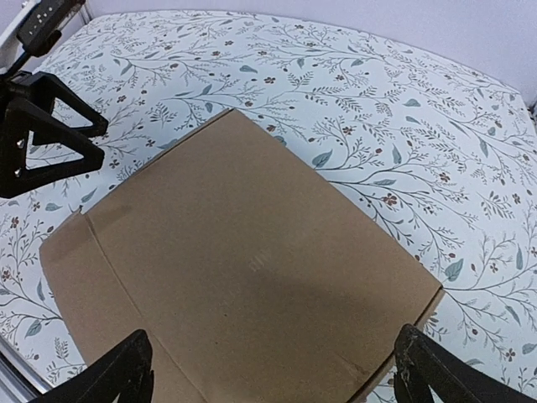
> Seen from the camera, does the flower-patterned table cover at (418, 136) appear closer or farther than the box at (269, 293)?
farther
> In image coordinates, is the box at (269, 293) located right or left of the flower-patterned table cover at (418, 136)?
left
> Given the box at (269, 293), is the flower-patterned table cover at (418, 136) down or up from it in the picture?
up
